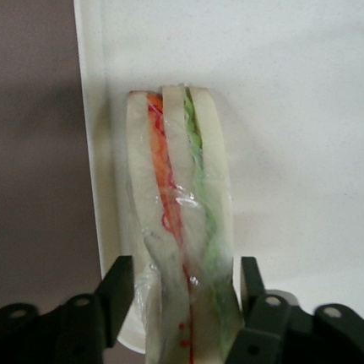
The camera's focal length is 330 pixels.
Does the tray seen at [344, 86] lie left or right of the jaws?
right
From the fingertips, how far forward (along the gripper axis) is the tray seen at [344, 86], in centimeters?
5.0
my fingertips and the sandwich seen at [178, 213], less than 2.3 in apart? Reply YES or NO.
YES.
